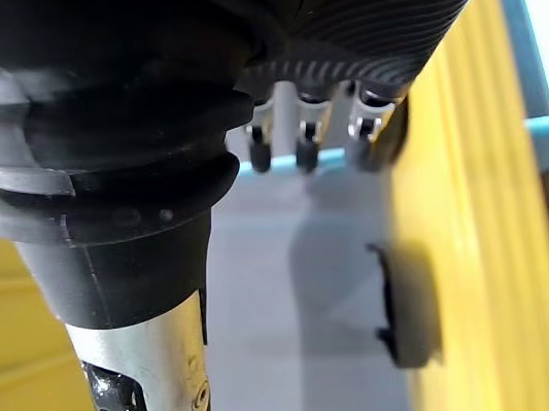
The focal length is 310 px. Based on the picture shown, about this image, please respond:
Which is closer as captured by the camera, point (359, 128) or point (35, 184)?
point (35, 184)

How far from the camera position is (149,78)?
0.050m

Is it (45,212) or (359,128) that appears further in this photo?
(359,128)

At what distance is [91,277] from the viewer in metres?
0.062

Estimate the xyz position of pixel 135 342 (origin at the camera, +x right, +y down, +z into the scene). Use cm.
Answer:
(-3.2, 3.1, 7.1)

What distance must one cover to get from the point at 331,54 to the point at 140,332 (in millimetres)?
83

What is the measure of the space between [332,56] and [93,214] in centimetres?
6.9

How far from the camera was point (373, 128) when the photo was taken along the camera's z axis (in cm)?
15.1

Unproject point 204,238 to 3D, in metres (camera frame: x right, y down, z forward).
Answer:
(-0.016, 0.008, 0.073)

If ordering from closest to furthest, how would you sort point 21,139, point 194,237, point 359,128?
point 21,139 < point 194,237 < point 359,128

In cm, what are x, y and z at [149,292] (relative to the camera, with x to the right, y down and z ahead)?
(-2.7, 1.9, 6.7)

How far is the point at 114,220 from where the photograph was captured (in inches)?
2.10

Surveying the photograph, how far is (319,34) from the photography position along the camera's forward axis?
2.95 inches

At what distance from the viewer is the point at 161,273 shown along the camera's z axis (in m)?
0.066

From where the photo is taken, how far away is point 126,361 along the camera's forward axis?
0.072 meters

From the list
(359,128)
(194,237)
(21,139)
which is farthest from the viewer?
(359,128)

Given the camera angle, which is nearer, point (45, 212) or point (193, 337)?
point (45, 212)

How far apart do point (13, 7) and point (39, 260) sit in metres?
0.044

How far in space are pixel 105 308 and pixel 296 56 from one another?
0.078 meters

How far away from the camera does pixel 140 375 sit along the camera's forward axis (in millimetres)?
74

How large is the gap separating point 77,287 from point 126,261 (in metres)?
0.012

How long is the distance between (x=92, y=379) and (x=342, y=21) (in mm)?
102

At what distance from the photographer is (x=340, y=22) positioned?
70mm
